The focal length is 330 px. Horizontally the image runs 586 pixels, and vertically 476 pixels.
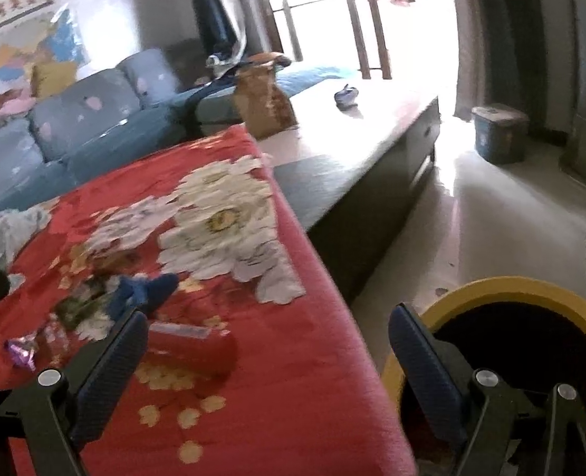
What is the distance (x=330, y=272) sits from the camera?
0.747 meters

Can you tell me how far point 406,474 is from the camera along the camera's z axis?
151 millimetres

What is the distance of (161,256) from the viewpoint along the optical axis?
1.208 feet

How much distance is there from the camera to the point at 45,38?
1.828m

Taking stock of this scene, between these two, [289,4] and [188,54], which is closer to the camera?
[289,4]

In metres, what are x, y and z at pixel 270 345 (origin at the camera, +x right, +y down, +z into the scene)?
(-0.016, 0.081, 0.236)

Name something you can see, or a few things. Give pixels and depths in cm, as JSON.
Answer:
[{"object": "red tube-shaped pack", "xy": [192, 351], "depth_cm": 22.1}, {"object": "small blue bin", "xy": [499, 132], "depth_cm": 130.4}, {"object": "paper bag", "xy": [264, 104], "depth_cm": 101.6}, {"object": "long low bench", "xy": [370, 138], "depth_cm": 89.8}]

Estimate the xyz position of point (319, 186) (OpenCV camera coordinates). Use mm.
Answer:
(60, -116, 725)

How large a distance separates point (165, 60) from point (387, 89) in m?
2.246

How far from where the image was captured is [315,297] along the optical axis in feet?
0.900

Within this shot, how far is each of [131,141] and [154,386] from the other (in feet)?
6.571

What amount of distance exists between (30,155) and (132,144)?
98.0 centimetres

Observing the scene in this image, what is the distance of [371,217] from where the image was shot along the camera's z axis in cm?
86.5

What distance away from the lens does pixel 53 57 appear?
6.411ft

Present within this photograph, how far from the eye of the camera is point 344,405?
0.186 m

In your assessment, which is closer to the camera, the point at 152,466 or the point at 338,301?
the point at 152,466

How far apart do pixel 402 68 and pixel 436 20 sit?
1.766 feet

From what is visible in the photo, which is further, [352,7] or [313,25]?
[313,25]
